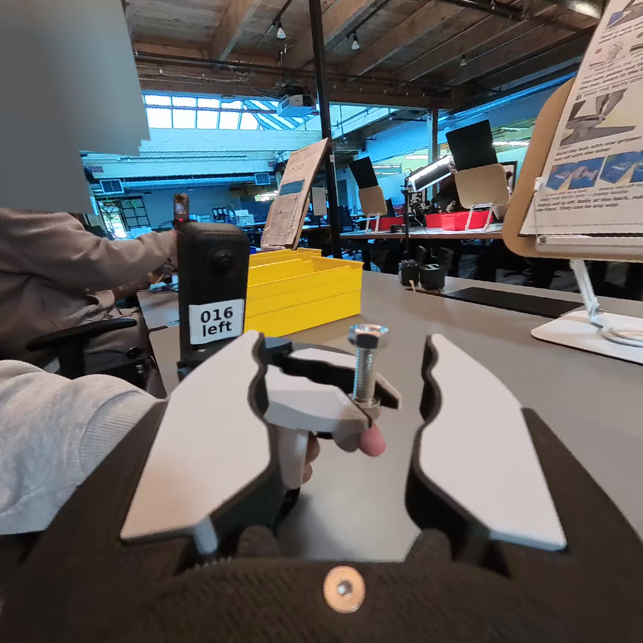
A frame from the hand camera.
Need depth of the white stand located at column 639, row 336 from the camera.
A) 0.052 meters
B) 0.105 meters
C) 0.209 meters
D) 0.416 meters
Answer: D
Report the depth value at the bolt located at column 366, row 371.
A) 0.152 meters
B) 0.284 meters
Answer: A
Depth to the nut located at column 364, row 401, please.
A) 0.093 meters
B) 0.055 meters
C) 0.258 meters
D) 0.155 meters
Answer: D
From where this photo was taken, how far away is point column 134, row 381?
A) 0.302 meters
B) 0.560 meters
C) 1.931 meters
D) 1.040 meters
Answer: D
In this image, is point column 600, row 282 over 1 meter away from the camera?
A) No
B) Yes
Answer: B
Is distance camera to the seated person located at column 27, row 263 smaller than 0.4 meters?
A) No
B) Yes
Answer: A
